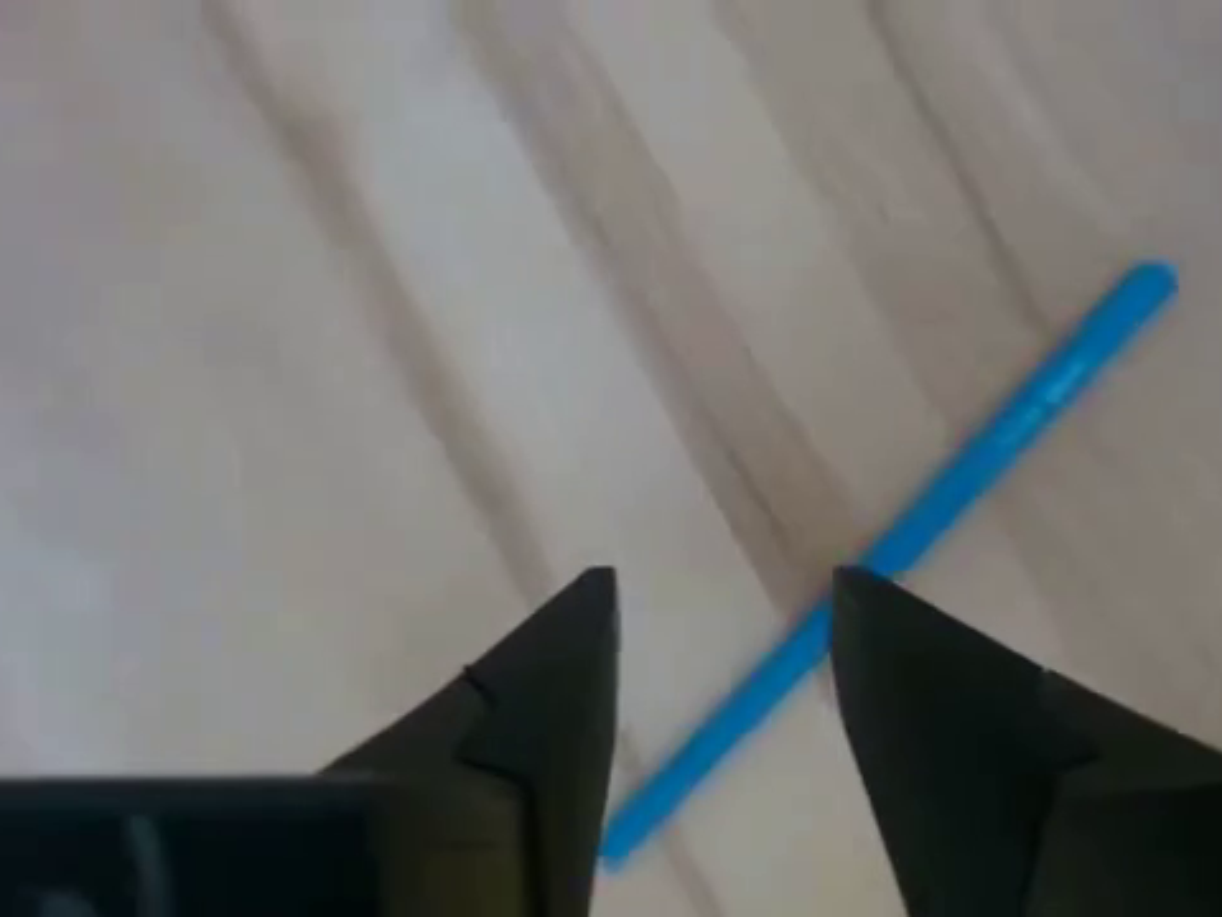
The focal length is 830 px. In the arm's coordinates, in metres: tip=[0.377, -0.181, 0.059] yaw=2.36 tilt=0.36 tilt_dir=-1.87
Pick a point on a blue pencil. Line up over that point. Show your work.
Blue pencil: at (905, 551)
Spot straight below the gripper: (758, 548)
Error right in the image ≈ 0.029 m
Error up in the image ≈ 0.001 m
Image right, in the arm's axes = (cos(yaw), sin(yaw)) = (cos(2.36), sin(2.36)) = (-0.710, 0.704)
Image up, in the arm's axes = (-sin(yaw), cos(yaw)) = (-0.704, -0.710)
Move = error right × image right + error up × image up = 0.029 × (-0.710, 0.704) + 0.001 × (-0.704, -0.710) = (-0.021, 0.020) m
Goal = tip + move = (0.377, -0.181) + (-0.021, 0.020) = (0.356, -0.161) m
Length of the move = √((-0.021)² + 0.020²) = 0.029 m
Lined up already (within 0.02 m)? 0.029 ≥ 0.02, so no
